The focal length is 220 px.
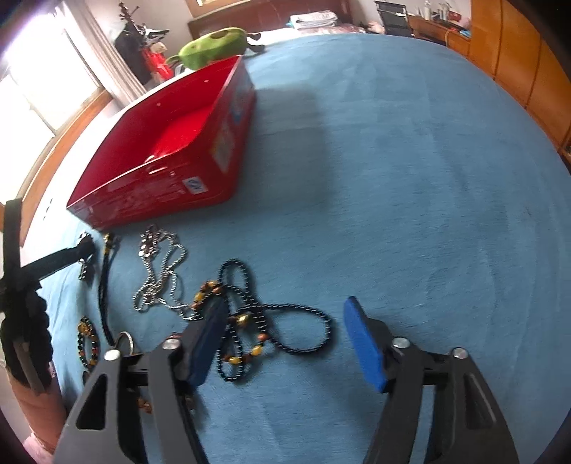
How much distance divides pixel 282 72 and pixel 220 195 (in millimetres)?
280

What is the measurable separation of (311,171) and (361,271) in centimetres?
9.6

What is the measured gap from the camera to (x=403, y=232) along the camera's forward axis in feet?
0.469

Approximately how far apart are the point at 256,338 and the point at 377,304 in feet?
0.269

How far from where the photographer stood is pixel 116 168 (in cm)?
27.2

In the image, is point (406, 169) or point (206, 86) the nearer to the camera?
point (406, 169)

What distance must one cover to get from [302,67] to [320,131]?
0.683 feet

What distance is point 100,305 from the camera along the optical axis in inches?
6.93

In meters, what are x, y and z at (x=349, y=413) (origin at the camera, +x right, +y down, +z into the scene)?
(0.041, 0.108, 0.103)

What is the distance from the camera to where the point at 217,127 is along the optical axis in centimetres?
16.2

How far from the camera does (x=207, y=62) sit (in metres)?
0.375

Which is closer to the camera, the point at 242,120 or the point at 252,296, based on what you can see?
the point at 252,296

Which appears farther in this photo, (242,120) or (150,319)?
(242,120)

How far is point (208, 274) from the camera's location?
16.4 centimetres

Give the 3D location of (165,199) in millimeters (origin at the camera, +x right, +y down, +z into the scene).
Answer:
(-110, -40, 179)

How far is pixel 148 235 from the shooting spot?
0.646ft

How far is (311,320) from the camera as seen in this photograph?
5.27 inches
